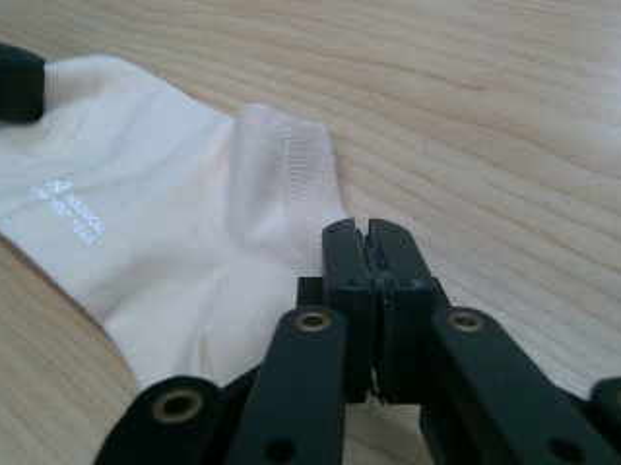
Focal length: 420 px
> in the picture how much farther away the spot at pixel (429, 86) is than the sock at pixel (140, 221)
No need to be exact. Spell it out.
two centimetres
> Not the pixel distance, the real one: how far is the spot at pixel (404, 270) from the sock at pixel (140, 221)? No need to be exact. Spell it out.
eight centimetres
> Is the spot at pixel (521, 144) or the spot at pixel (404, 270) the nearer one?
the spot at pixel (404, 270)
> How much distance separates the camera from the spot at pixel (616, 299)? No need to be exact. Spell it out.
ten centimetres
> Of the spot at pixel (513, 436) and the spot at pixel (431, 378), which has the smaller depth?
the spot at pixel (513, 436)
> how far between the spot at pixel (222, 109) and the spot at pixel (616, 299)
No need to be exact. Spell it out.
fourteen centimetres
